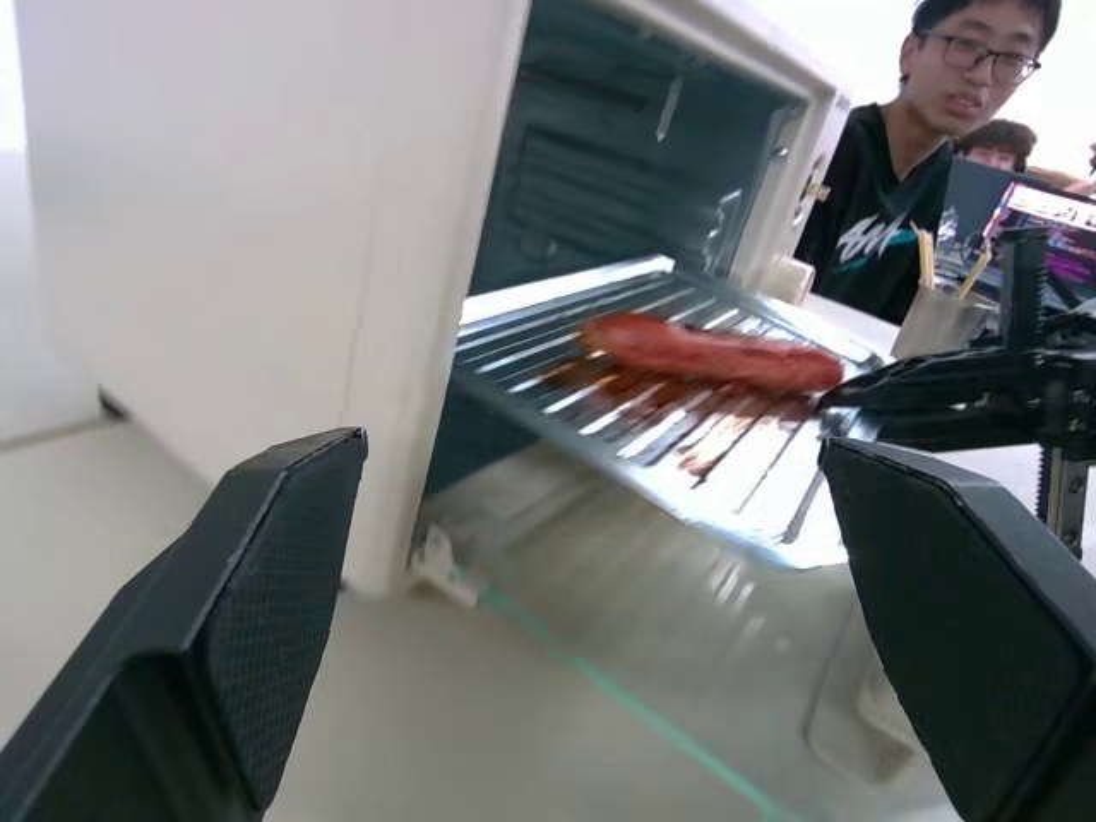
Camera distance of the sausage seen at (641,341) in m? Estimated at 0.284 m.
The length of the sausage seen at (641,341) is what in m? That's around 0.116 m.
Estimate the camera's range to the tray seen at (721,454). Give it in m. Somewhere near 0.241 m.
